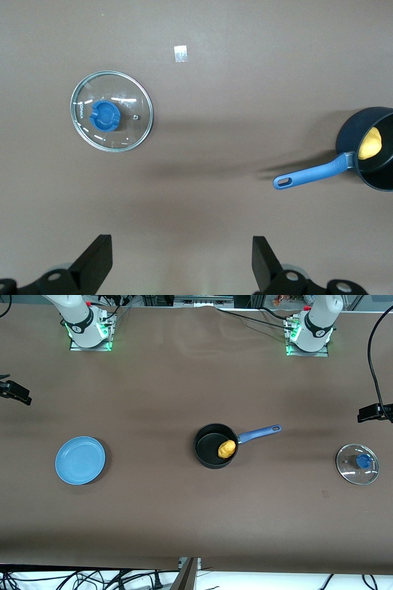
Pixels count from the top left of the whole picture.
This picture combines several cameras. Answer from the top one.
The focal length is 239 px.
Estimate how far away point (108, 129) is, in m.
0.468
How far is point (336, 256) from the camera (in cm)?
63.1
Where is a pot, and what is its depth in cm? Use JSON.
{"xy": [376, 178], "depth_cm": 52.9}
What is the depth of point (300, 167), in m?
0.553
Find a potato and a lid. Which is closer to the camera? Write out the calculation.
Potato: pixel (371, 144), depth ~ 49.9 cm
Lid: pixel (112, 110), depth ~ 45.1 cm
Comparison: 45.1 < 49.9
Answer: lid
